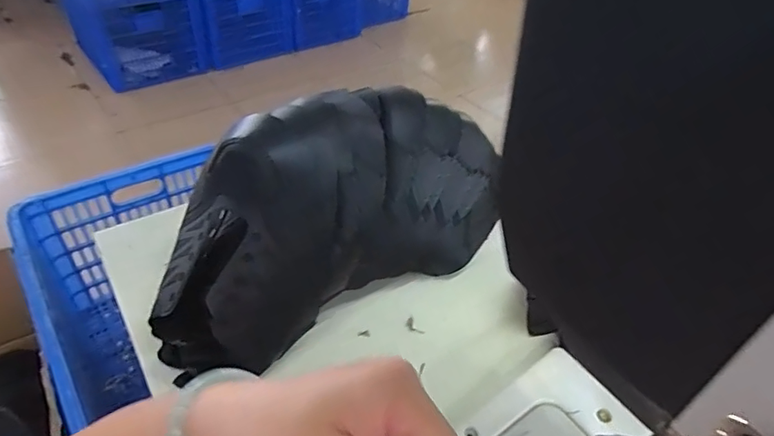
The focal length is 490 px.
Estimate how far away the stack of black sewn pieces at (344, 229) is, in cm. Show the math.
Edges: (149, 325), (492, 145)
Real span ~ 37.1 cm
Span in the image = sqrt((492 - 149)**2 + (325 - 145)**2) = 387 px
Distance from the camera = focal length * real span / span in the image = 490 * 37.1 / 387 = 47.0 cm
